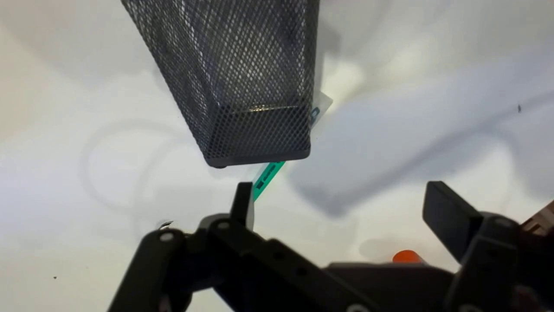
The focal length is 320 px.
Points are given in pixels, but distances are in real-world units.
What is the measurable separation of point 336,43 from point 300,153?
9.3 cm

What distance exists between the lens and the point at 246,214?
0.129 m

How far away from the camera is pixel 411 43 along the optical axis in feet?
0.758

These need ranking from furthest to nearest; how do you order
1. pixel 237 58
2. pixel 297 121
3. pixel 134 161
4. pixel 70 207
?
pixel 70 207 → pixel 134 161 → pixel 297 121 → pixel 237 58

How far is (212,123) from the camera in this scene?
7.13 inches

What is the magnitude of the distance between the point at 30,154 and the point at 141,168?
0.096m

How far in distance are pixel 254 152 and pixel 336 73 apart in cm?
9.9

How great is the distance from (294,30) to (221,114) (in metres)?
0.060

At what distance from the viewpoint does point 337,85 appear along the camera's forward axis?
247 millimetres

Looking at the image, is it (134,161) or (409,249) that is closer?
(134,161)

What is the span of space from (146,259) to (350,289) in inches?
2.40

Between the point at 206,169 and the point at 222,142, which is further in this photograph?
the point at 206,169

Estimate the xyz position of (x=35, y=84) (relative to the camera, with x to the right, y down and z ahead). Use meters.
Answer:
(-0.192, -0.058, 0.250)

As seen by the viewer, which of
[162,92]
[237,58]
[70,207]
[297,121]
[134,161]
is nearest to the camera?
[237,58]

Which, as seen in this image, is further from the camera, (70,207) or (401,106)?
(70,207)

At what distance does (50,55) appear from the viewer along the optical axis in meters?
0.239

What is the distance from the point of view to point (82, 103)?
25.7cm

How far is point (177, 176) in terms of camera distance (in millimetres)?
290

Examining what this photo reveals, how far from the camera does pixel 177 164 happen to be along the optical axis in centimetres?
28.4

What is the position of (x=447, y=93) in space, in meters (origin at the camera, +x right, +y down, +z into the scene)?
(0.131, -0.050, 0.249)

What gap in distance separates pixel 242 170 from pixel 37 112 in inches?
6.85

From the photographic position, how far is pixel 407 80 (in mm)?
244

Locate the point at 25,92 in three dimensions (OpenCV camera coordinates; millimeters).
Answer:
(-203, -52, 254)
